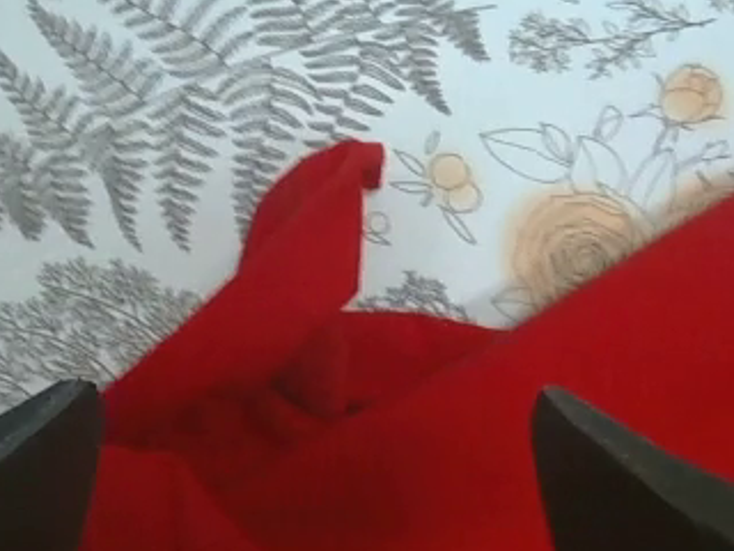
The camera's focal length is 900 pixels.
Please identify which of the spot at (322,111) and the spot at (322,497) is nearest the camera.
spot at (322,497)
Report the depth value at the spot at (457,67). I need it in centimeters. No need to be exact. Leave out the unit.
25
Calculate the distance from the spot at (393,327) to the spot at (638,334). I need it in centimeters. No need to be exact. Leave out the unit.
6
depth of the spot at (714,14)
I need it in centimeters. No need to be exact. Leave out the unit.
26
